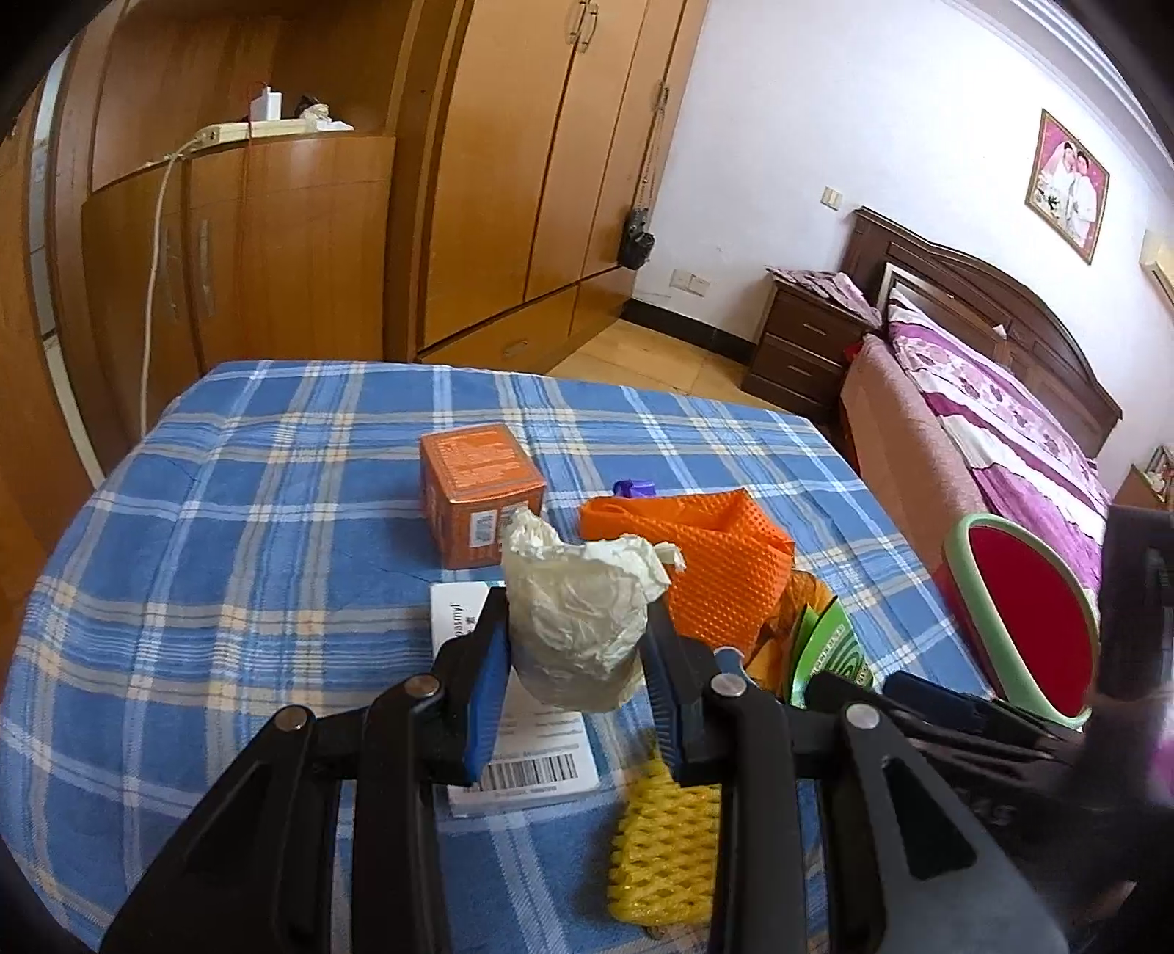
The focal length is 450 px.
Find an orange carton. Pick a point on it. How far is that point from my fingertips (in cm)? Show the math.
Where the fingertips would meet: pixel (580, 603), depth ≈ 13.1 cm
Orange carton: pixel (478, 500), depth ≈ 17.7 cm
Ahead = object depth − fingertip depth = 17.7 − 13.1 = 4.6 cm
Right of the fingertips ≈ -4.1 cm
Down from the fingertips ≈ -2.9 cm
Straight-line distance = √(ahead² + right² + down²) = √(4.6² + (-4.1)² + (-2.9)²) = 6.8 cm
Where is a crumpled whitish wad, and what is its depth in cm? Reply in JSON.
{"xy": [580, 624], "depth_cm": 10.3}
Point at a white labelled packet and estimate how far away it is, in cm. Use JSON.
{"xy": [514, 764], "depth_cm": 12.3}
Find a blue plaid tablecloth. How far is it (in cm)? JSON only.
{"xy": [221, 588], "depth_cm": 15.3}
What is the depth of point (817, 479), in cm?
33.5
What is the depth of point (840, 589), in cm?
24.2
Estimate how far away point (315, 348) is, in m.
0.631
